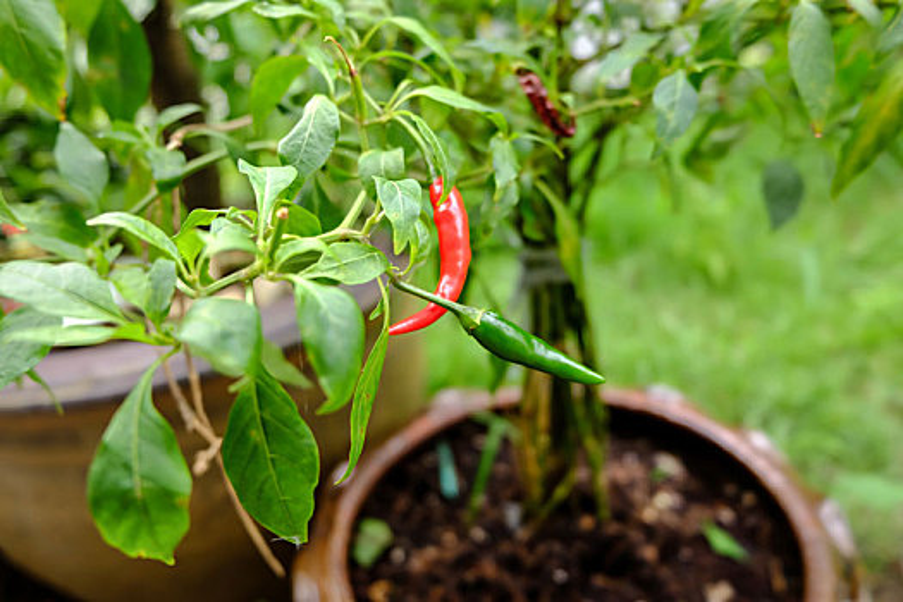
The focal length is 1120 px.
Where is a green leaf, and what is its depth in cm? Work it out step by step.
Location: (140, 480)
Edge pixels: (143, 556), (145, 372)
Size in pixels = sqrt((145 - 143)**2 + (556 - 372)**2) = 184 px
Real size ~ 5.6 cm
Depth = focal length * real size / size in pixels = 1120 * 5.6 / 184 = 34.1 cm
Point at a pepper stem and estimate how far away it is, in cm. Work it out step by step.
Location: (453, 307)
Edge pixels: (389, 276), (479, 320)
Size in pixels = sqrt((479 - 389)**2 + (320 - 276)**2) = 100 px
Real size ~ 3.3 cm
Depth = focal length * real size / size in pixels = 1120 * 3.3 / 100 = 37.0 cm
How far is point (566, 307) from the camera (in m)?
0.614
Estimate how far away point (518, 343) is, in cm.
37.4
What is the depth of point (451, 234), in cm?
41.5
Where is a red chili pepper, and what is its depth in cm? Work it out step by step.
Location: (446, 257)
Edge pixels: (427, 325), (456, 188)
Size in pixels = sqrt((456 - 427)**2 + (325 - 188)**2) = 140 px
Real size ~ 5.2 cm
Depth = focal length * real size / size in pixels = 1120 * 5.2 / 140 = 41.6 cm
